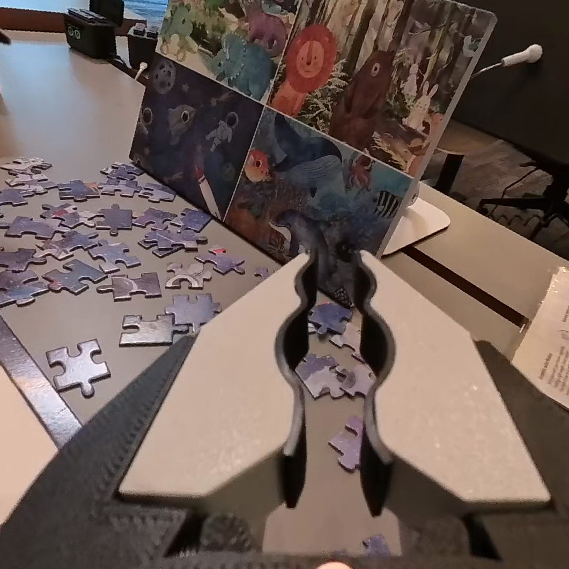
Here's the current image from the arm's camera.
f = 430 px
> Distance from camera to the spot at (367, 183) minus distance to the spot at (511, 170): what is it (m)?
approx. -2.542 m
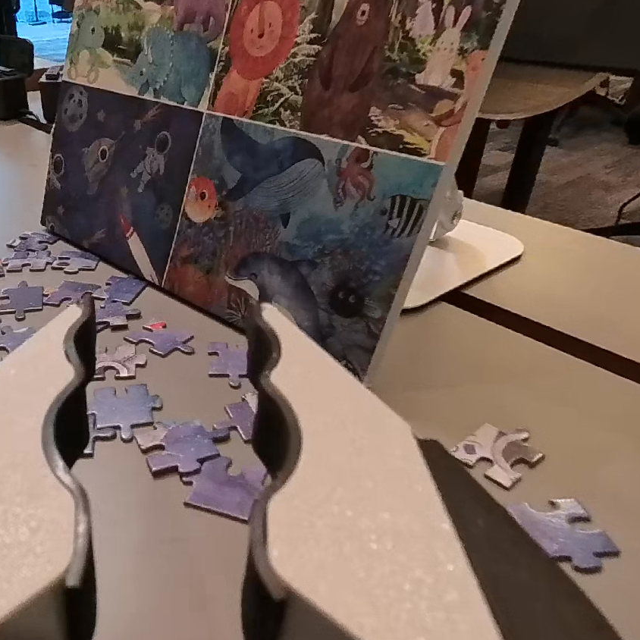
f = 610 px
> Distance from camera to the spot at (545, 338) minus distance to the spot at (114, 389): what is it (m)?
approx. 0.091 m
